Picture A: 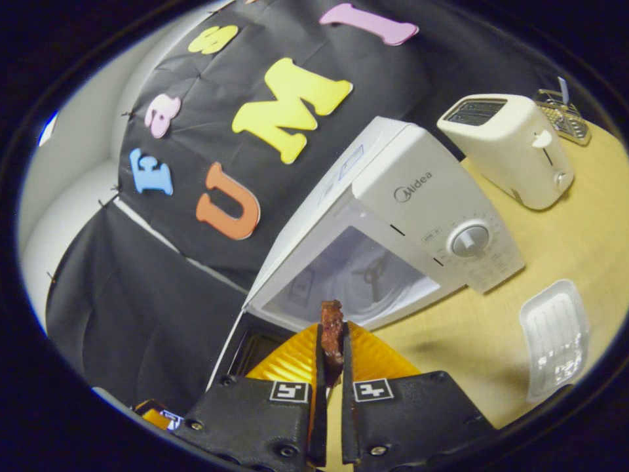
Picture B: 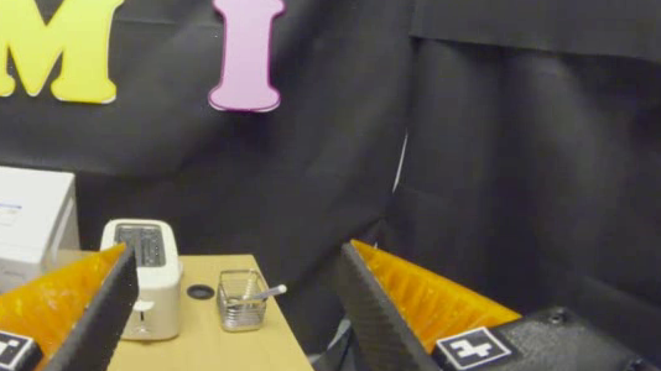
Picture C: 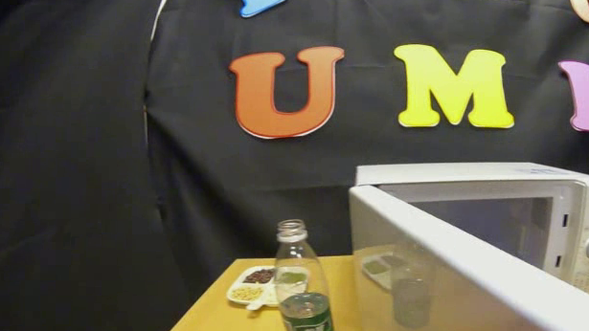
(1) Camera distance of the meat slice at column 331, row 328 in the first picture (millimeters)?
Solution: 121 millimetres
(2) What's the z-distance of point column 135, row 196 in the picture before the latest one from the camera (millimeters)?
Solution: 861 millimetres
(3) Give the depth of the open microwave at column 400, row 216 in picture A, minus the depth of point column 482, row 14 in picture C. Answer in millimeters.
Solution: -580 millimetres
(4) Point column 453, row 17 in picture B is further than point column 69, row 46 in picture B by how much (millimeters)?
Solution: 188 millimetres
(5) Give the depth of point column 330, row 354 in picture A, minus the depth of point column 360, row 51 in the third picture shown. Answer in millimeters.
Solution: -701 millimetres
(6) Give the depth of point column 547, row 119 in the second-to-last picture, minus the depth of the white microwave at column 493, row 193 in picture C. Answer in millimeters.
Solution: 401 millimetres
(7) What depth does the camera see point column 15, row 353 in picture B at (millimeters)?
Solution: 60 millimetres
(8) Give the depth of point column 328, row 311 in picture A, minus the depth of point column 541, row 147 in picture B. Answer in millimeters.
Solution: -610 millimetres
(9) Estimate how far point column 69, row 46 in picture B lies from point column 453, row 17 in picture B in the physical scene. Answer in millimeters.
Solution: 912 millimetres
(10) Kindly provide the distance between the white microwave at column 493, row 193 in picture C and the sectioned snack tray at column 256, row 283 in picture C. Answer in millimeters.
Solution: 474 millimetres
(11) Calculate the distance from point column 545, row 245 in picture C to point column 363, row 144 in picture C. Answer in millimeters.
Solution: 532 millimetres
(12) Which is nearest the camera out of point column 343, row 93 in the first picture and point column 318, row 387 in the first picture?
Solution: point column 318, row 387 in the first picture
